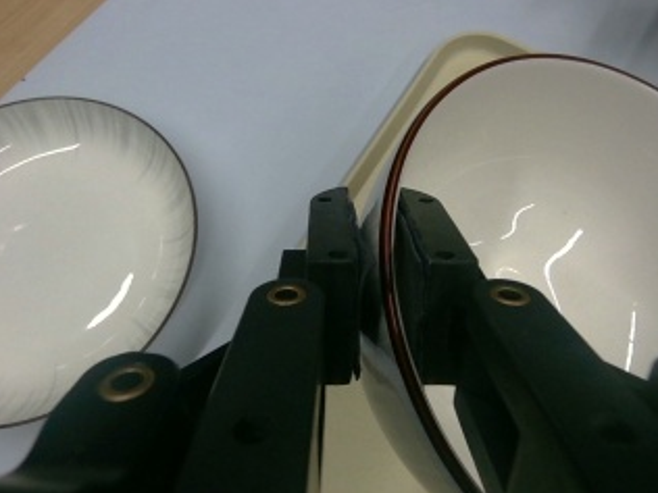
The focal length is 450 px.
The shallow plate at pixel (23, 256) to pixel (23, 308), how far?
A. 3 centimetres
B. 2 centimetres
A.
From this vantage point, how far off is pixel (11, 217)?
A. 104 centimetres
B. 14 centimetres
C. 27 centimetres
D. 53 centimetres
C.
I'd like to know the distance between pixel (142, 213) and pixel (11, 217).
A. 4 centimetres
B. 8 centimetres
B.
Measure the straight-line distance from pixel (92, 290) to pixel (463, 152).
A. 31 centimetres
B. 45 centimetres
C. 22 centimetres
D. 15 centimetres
C.
